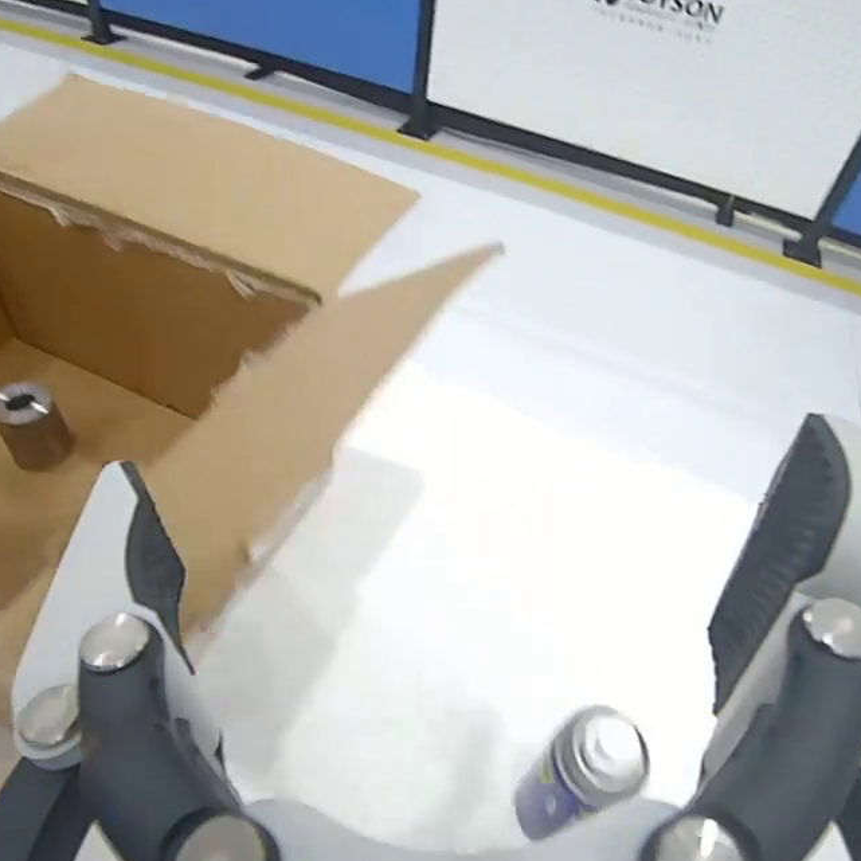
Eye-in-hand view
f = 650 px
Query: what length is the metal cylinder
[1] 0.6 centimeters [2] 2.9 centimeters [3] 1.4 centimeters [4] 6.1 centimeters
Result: 4
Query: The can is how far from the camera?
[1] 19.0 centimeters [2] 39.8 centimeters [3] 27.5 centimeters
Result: 3
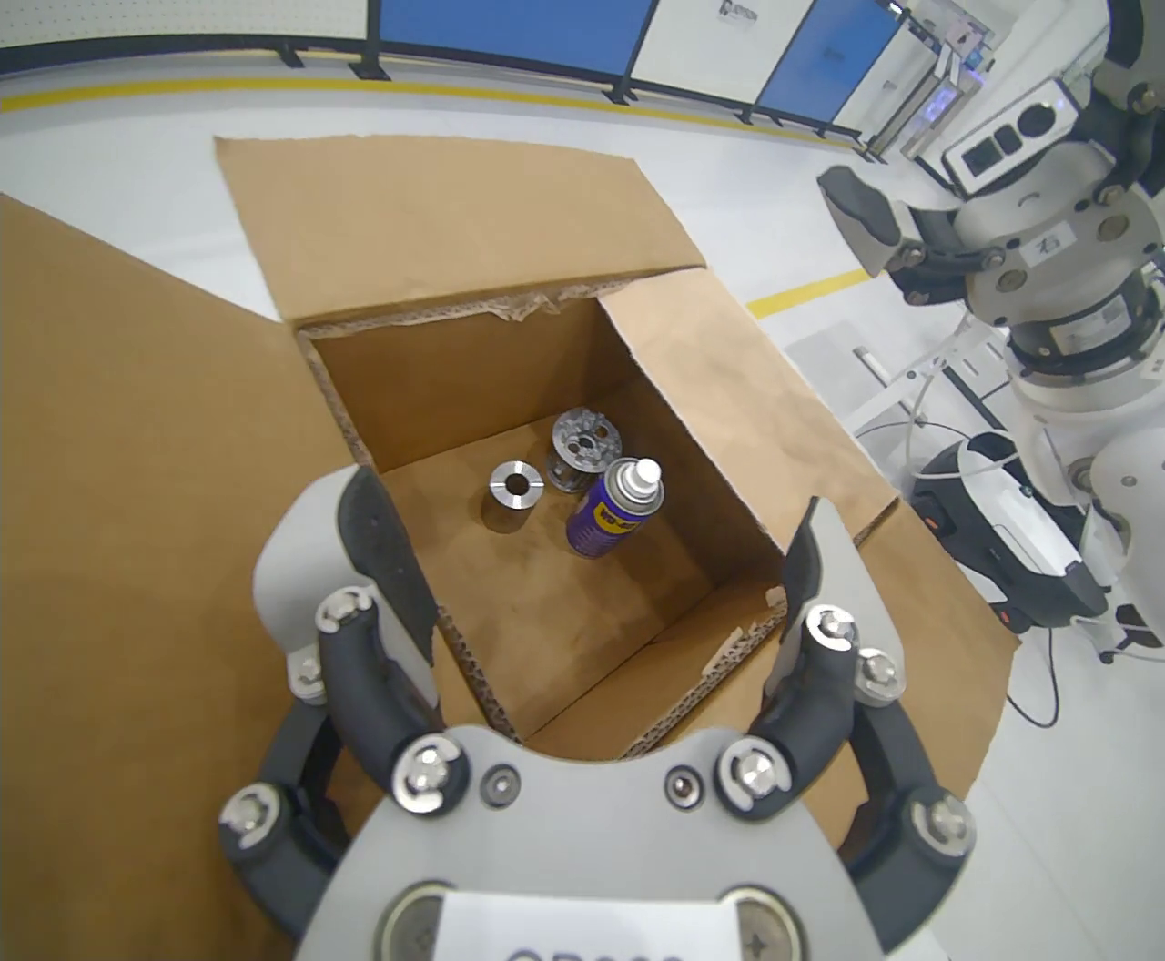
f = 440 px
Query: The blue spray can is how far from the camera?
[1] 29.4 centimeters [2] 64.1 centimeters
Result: 1
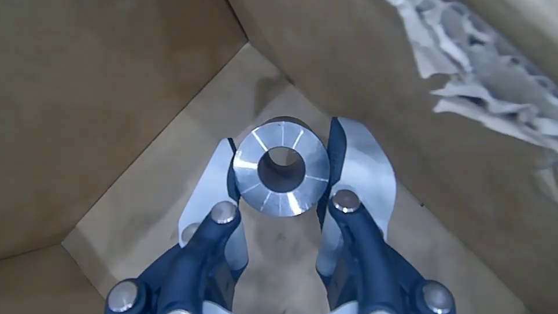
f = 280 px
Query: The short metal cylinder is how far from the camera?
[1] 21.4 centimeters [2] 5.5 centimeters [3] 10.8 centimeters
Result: 3
